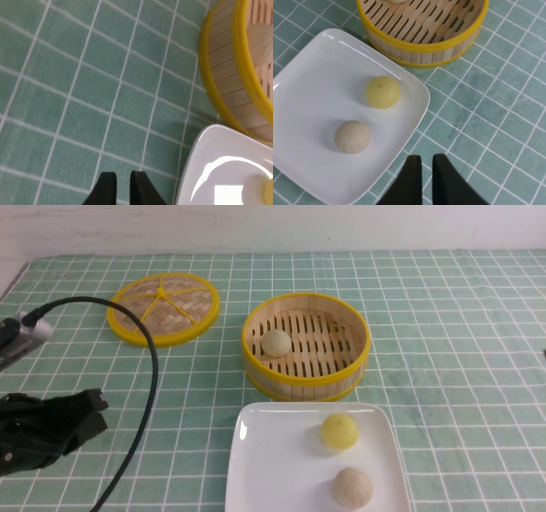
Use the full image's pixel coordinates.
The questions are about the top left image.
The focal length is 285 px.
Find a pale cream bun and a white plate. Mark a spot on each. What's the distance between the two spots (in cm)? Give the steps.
Pale cream bun: pixel (262, 44), depth ≈ 34.8 cm
White plate: pixel (209, 190), depth ≈ 32.5 cm
Difference across the image ≈ 18.6 cm
Depth difference = 34.8 − 32.5 = 2.3 cm
Straight-line distance = √(difference across the image² + depth difference²) = √(18.6² + 2.3²) = 18.7 cm
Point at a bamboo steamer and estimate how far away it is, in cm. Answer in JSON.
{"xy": [240, 63], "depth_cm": 32.1}
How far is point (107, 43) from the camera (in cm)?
31.5
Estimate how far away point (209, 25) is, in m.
0.375
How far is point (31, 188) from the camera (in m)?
0.247
